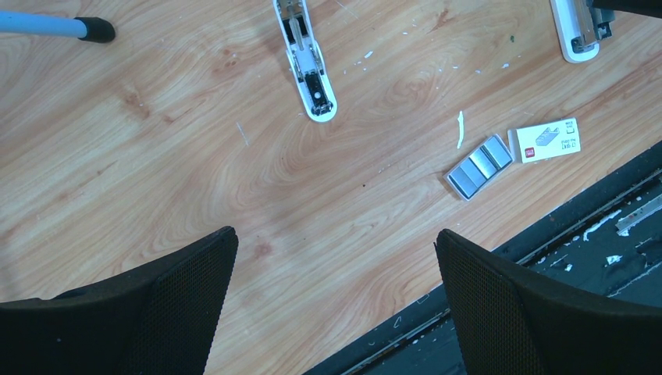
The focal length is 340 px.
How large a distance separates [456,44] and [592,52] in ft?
0.396

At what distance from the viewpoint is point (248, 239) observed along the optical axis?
301mm

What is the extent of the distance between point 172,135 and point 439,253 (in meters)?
0.253

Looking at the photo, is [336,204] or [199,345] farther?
[336,204]

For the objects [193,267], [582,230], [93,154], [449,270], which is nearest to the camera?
[193,267]

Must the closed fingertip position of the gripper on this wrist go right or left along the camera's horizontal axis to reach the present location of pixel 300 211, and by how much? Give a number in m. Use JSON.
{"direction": "left", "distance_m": 0.031}

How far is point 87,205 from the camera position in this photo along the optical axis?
0.294 meters

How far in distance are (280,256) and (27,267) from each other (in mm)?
222

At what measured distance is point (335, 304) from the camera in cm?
30.5

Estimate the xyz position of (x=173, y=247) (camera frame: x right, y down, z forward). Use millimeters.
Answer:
(-145, 50, 298)

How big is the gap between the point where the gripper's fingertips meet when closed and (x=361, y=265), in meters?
0.165

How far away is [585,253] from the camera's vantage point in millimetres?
313

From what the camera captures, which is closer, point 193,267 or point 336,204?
point 193,267

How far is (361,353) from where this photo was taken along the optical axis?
12.52 inches

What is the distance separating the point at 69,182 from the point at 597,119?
0.482 m

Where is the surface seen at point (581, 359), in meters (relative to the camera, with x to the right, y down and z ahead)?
(0.045, 0.031, 0.061)

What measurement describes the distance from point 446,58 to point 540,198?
0.155m

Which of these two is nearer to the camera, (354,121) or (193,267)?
(193,267)

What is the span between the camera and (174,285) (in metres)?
0.093

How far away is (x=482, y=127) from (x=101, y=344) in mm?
312

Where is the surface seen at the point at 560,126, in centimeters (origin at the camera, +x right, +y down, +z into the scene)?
(19.5, -5.6, 29.1)

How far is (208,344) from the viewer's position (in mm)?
118

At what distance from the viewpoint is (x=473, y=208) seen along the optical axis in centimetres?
30.7

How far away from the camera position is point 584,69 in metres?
0.308

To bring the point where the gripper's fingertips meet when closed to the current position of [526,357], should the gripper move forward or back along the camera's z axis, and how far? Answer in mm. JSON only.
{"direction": "back", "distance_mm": 71}

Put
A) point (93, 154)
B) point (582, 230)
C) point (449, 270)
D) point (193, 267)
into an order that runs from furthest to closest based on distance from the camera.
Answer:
point (582, 230)
point (93, 154)
point (449, 270)
point (193, 267)

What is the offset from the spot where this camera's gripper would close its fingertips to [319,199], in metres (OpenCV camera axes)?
(-0.015, -0.011, 0.153)
